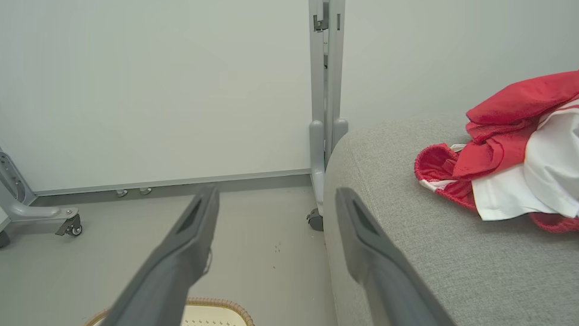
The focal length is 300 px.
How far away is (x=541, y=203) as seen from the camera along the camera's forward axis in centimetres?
27.2

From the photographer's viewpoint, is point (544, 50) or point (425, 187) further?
point (544, 50)

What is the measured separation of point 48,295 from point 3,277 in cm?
19.1

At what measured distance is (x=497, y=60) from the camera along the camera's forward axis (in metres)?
0.774

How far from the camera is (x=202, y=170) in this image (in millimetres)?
897

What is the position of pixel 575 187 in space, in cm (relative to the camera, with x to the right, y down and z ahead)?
(24.1, 2.1, 25.8)

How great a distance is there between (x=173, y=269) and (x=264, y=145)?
0.798 m

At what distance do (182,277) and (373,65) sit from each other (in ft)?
2.550

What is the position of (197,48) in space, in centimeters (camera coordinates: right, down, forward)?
(-22.8, -28.2, 71.3)

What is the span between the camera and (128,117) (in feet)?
2.594

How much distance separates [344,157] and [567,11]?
0.696 m

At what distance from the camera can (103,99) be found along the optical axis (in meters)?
0.758

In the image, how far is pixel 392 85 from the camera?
2.597 feet

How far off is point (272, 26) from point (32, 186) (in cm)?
91.9

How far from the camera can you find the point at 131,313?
0.195 feet

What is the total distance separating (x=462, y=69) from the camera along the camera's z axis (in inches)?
30.72

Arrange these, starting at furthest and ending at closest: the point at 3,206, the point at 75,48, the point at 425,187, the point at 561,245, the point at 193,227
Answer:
the point at 3,206, the point at 75,48, the point at 425,187, the point at 561,245, the point at 193,227

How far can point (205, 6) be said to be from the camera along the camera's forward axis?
668 millimetres

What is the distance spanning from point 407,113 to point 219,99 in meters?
0.513

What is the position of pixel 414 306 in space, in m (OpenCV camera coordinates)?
(0.027, 0.031, 0.065)

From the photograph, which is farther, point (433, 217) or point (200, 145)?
point (200, 145)

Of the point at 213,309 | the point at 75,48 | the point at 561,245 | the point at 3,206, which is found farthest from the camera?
the point at 3,206

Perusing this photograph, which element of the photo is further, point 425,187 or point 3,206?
point 3,206
